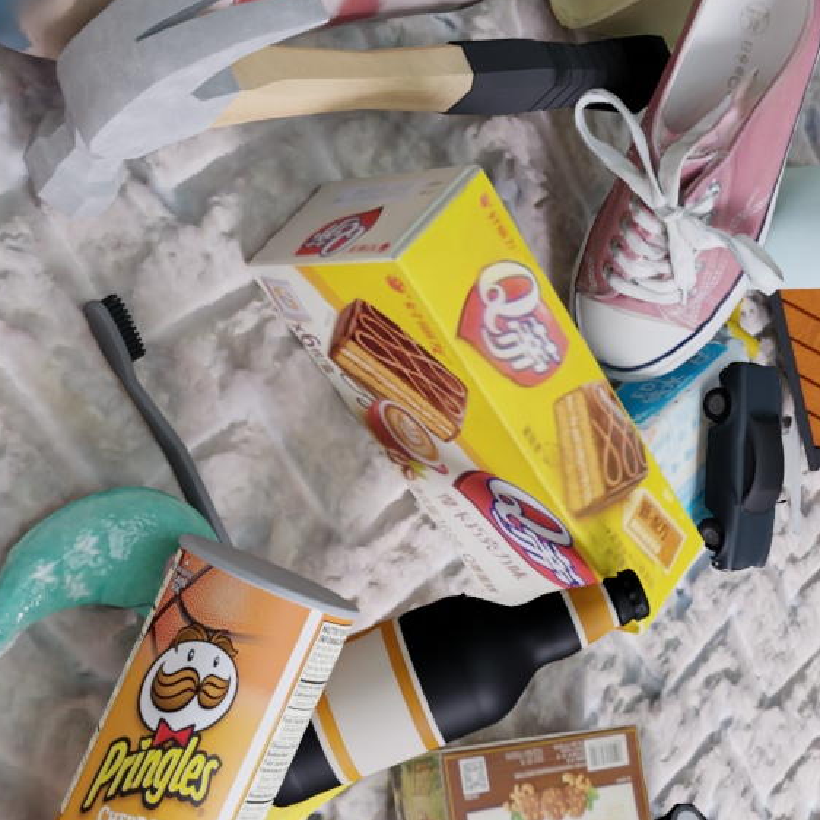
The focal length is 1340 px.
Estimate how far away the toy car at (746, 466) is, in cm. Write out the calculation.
Opposite edges: (745, 362), (738, 570)
Actual span ≈ 11.0 cm
Span in the image = √((745 − 738)² + (570 − 362)²) = 208 px
Distance = focal length × actual span / span in the image = 1340 × 11.0 / 208 = 70.9 cm
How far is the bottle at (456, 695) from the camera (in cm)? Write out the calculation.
Opposite edges: (292, 760), (651, 605)
Actual span ≈ 17.0 cm
Span in the image = √((651 − 292)² + (760 − 605)²) = 391 px
Distance = focal length × actual span / span in the image = 1340 × 17.0 / 391 = 58.3 cm
